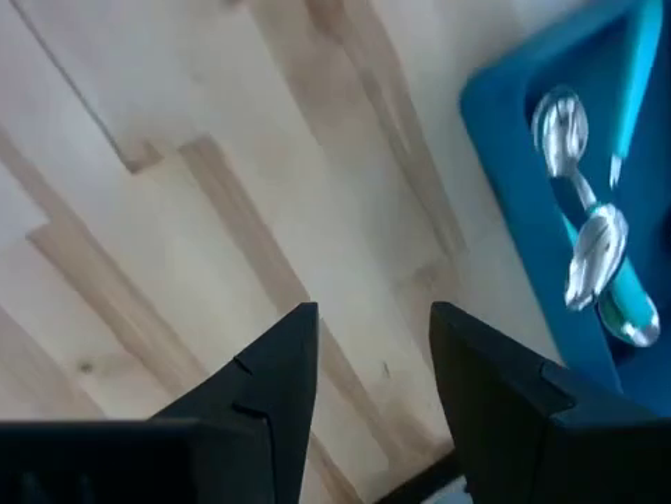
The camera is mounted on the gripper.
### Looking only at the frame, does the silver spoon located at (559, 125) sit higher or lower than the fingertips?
higher

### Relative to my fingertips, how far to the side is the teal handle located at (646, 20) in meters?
right by 0.156 metres

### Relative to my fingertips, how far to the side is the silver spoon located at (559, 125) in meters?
right by 0.110 metres

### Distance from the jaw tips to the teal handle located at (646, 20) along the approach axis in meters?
0.180 metres

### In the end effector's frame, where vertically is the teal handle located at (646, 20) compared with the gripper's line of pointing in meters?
up by 0.086 metres

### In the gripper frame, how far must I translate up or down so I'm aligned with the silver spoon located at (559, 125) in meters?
up by 0.032 metres

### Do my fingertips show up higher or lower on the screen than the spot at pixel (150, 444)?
higher

